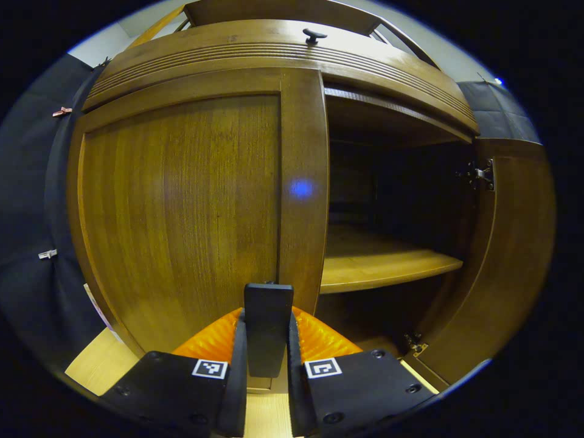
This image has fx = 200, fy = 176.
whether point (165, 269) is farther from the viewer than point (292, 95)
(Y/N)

Y

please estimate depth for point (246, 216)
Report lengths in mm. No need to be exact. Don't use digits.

one hundred twenty-three millimetres

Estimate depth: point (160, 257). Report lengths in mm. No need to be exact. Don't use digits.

one hundred twenty-seven millimetres

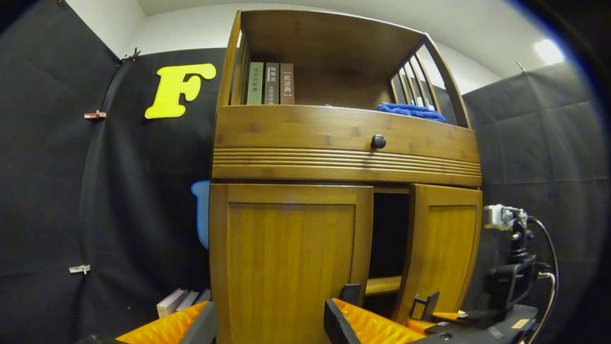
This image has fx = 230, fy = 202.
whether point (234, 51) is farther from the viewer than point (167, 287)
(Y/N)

N

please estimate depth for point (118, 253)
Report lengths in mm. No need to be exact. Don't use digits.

five hundred sixty-three millimetres

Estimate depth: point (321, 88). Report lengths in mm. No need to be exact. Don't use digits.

seven hundred fifty-one millimetres

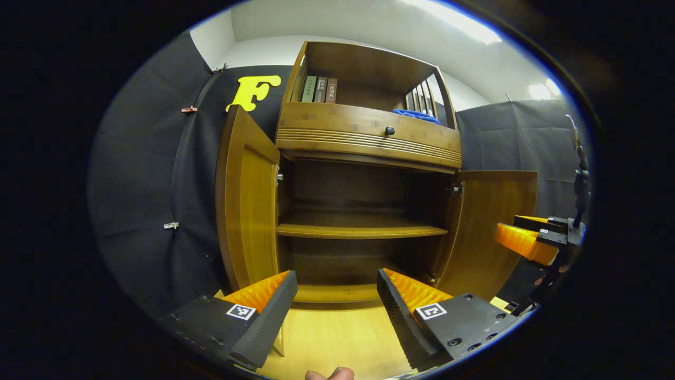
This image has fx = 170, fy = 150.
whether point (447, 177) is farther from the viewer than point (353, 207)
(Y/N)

N

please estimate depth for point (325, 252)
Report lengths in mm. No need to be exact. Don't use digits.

seven hundred twenty-five millimetres

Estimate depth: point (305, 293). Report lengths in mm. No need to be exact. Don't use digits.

four hundred sixty-three millimetres

